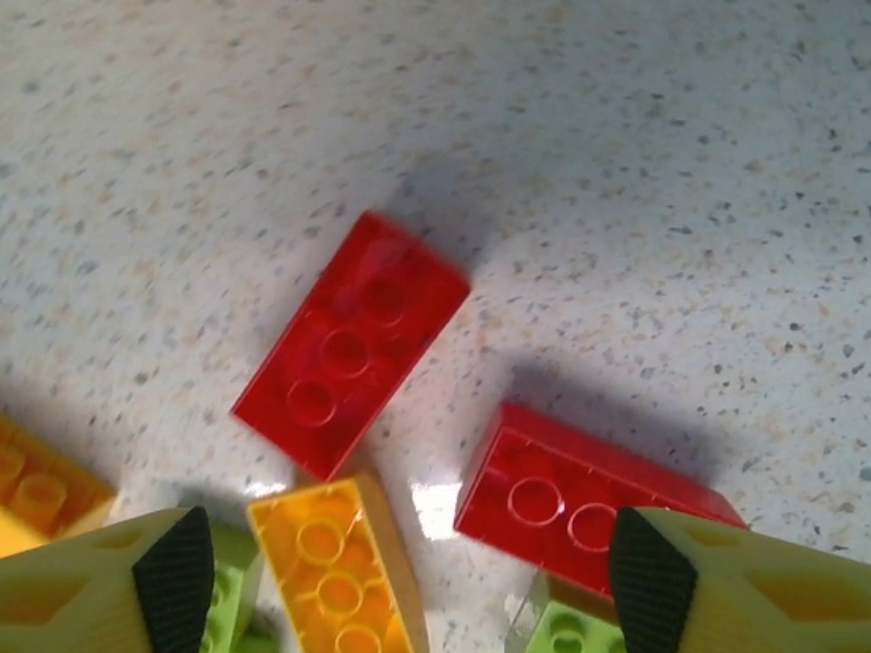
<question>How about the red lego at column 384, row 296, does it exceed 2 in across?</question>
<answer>No</answer>
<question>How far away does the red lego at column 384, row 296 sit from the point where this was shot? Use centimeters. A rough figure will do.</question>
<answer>It's 15 cm away.</answer>
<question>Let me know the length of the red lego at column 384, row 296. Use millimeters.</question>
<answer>Around 64 mm long.</answer>
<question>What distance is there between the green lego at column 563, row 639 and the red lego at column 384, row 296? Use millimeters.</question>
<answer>approx 101 mm</answer>
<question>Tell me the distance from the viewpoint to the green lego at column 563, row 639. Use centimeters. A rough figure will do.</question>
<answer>Depth: 16 cm.</answer>
